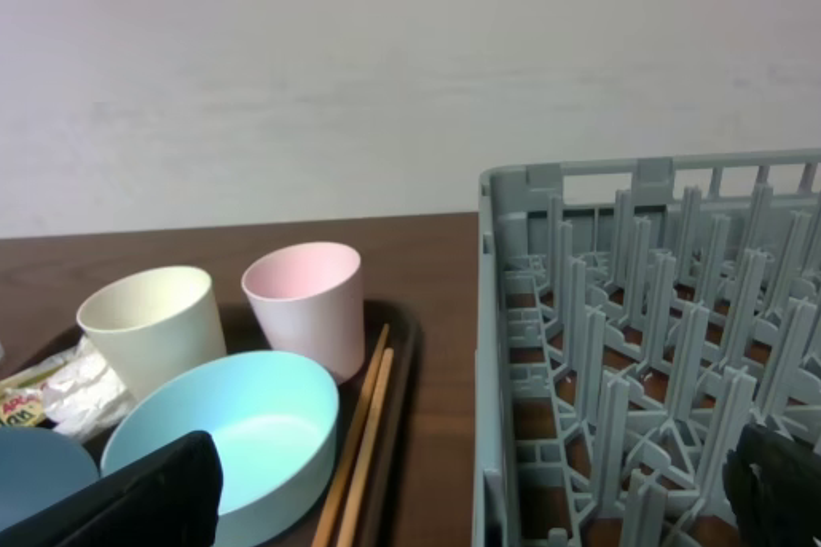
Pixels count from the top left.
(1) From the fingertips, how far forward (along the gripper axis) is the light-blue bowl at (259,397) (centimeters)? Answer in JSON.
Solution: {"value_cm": 20.2}
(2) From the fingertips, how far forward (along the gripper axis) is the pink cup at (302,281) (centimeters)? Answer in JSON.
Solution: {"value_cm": 27.1}
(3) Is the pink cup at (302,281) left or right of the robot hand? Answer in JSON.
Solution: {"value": "left"}
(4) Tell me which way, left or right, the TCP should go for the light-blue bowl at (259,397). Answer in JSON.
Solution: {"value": "left"}
